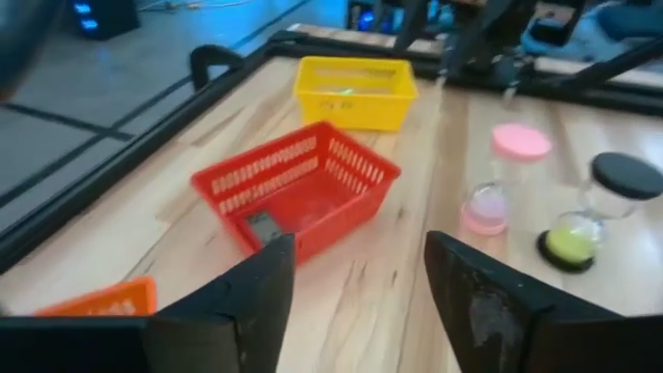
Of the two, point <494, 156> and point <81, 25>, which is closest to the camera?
Point <494, 156>
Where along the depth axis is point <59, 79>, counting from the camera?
238.7 cm
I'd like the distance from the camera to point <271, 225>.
30.5 cm
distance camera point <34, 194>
154.5 cm
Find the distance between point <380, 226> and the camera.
32.6 cm
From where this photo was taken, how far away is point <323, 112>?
42.5 cm
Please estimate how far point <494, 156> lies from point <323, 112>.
22.1 cm
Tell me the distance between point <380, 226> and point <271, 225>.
10.4 cm
